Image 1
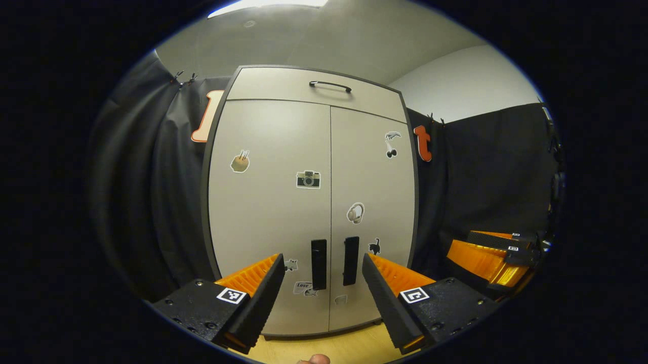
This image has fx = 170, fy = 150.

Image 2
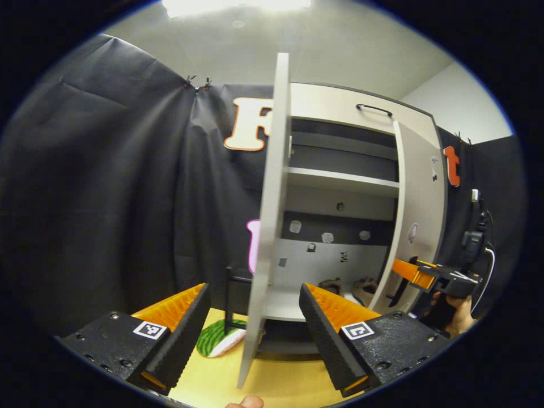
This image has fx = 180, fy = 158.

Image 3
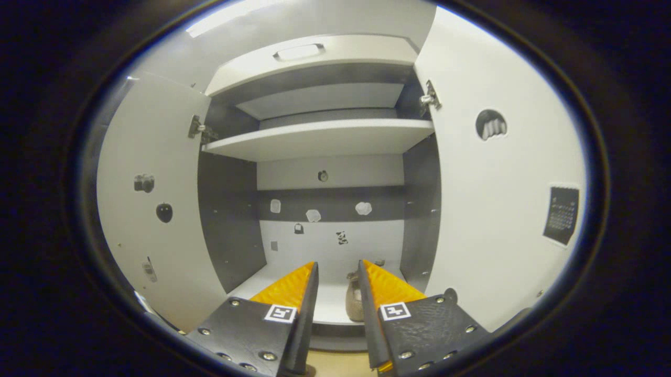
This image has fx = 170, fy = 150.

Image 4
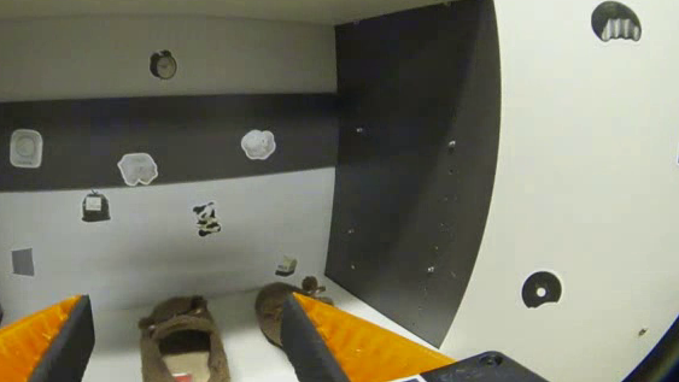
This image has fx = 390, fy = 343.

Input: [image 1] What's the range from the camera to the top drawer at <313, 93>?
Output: 34.6 cm or so.
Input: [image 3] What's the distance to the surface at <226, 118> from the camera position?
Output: Its depth is about 34.0 cm.
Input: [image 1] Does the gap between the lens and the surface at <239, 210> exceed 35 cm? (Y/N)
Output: N
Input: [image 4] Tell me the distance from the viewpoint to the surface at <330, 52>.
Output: Estimated at 49.7 cm.
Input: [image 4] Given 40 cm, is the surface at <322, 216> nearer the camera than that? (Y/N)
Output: N
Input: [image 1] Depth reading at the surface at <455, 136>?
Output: 90.6 cm or so.
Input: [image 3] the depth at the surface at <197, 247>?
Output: It's 24.8 cm away.
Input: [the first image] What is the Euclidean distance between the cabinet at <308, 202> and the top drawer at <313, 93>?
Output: About 30.2 cm apart.
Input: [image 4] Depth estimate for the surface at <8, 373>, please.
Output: Looks like 6.8 cm.
